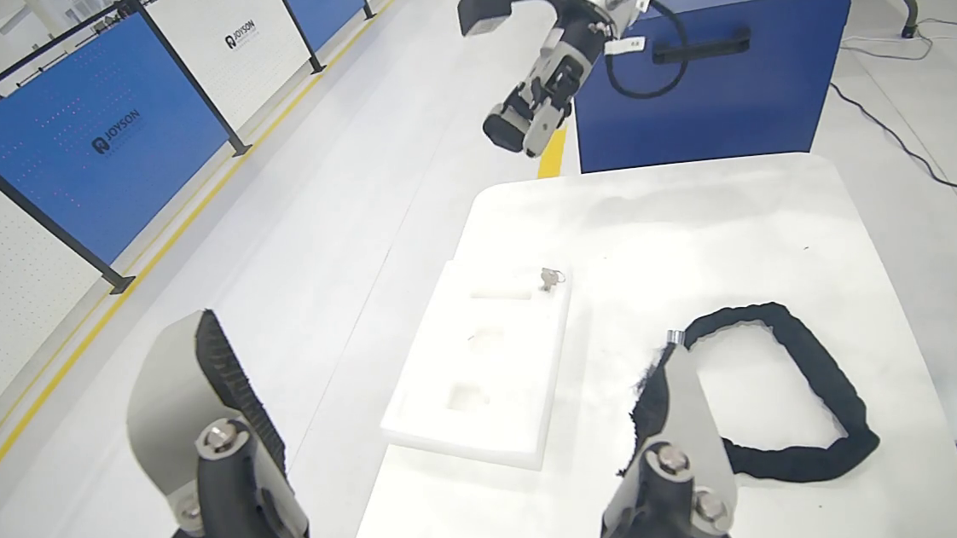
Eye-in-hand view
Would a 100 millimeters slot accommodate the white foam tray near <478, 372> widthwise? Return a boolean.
False
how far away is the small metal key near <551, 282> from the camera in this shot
Roughly 58.9 centimeters from the viewpoint.
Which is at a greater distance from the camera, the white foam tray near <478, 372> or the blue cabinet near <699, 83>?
The more distant is the blue cabinet.
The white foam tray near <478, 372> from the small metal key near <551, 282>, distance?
~17.2 centimeters
